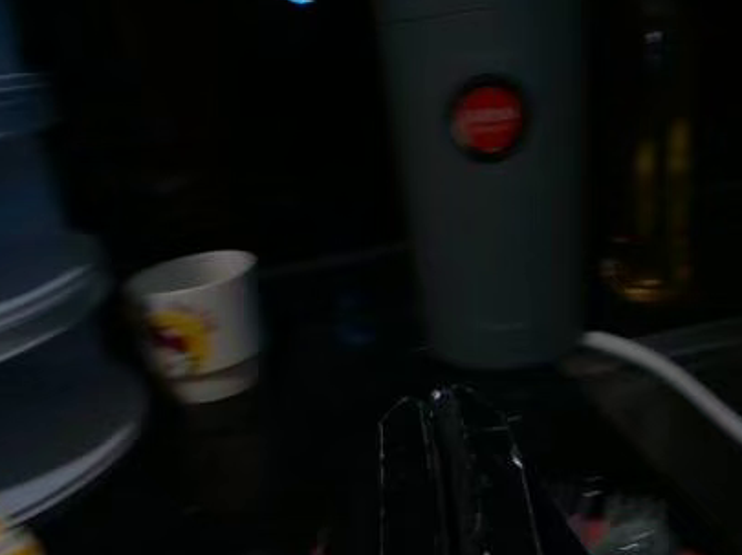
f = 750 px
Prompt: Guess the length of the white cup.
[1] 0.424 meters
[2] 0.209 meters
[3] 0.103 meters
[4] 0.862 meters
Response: 3

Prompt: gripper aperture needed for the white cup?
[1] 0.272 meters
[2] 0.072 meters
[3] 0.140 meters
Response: 2

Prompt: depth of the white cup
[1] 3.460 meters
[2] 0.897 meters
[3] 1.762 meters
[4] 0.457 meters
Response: 4

